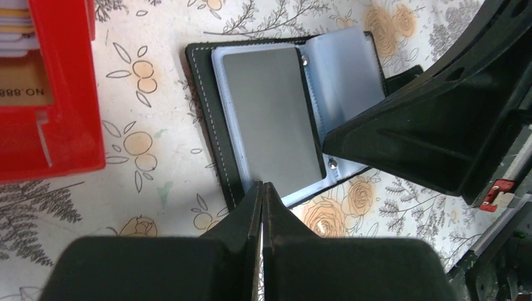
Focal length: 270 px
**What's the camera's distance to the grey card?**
About 15.6 centimeters.

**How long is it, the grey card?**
About 8.5 centimeters.

